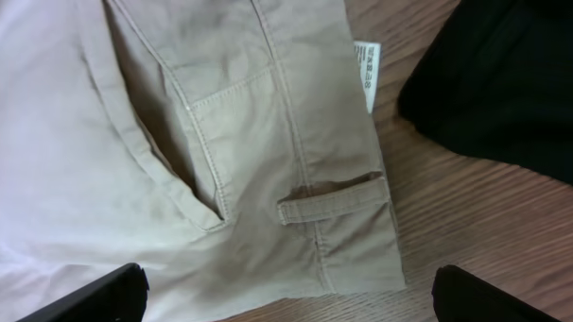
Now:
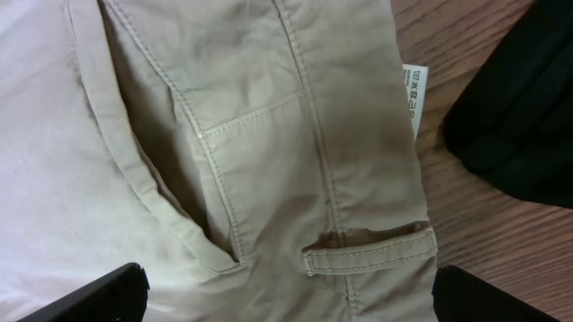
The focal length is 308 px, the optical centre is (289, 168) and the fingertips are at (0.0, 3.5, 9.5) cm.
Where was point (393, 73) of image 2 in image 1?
[346, 46]
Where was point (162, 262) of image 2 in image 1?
[156, 222]
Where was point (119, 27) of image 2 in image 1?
[116, 12]
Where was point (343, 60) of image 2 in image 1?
[305, 37]
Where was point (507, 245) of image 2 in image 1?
[458, 202]
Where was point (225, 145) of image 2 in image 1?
[210, 116]
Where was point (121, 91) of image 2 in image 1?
[120, 65]
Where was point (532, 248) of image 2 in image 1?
[481, 204]
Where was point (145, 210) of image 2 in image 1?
[140, 171]
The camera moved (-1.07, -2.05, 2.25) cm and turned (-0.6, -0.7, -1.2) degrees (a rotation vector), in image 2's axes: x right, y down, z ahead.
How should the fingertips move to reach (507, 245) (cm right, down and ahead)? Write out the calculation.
Same point in image 1: (458, 202)
Lens distortion: small
Corrected for the turn = (458, 202) rotated by (0.6, 0.7, 1.2) degrees = (462, 203)
Shift in x = 462 − 507 = -45 px
Pixels from centre = 462 − 289 = 173 px
Depth = (focal length × move right − pixels from centre × move ahead) / shift = (308 × (-1.07) − 173 × 2.25) / (-45) = (-329.56 − 389.25) / (-45) = -718.81 / (-45) = 16.0 cm
Right of the camera ≈ 11.5 cm
Down from the camera ≈ 4.0 cm
From the fingertips = (right, down, depth) − fingertips = (11.5, 4.0, 16.0) − (0.0, 3.5, 9.5) = (11.5, 0.5, 6.5) cm
Between the fingers? no
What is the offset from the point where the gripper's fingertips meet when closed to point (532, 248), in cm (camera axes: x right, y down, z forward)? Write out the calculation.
Same point in image 1: (481, 204)
Lens distortion: small
Corrected for the turn = (481, 204) rotated by (0.6, 0.7, 1.2) degrees = (485, 205)
Shift in x = 485 − 532 = -47 px
Pixels from centre = 485 − 289 = 196 px
Depth = (focal length × move right − pixels from centre × move ahead) / shift = (308 × (-1.07) − 196 × 2.25) / (-47) = (-329.56 − 441) / (-47) = -770.56 / (-47) = 16.4 cm
Right of the camera ≈ 13.1 cm
Down from the camera ≈ 4.3 cm
From the fingertips = (right, down, depth) − fingertips = (13.1, 4.3, 16.4) − (0.0, 3.5, 9.5) = (13.1, 0.8, 6.9) cm
Between the fingers? no
